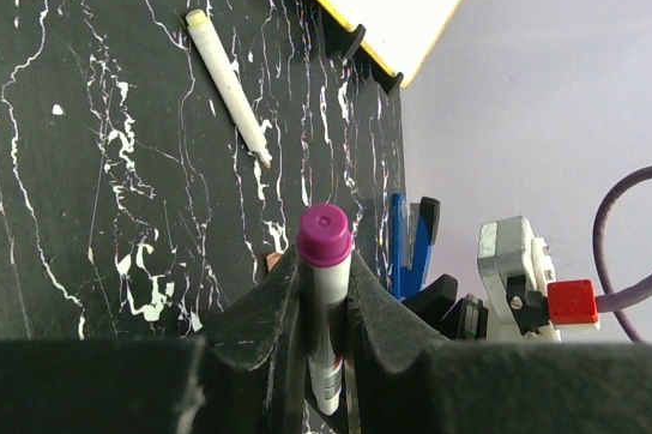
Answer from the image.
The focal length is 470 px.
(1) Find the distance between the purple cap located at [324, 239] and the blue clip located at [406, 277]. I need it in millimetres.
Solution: 563 mm.
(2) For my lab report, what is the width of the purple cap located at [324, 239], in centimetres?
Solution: 1.2 cm.
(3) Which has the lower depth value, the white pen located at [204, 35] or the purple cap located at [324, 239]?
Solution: The purple cap.
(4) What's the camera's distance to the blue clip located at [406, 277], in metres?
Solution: 0.645 m.
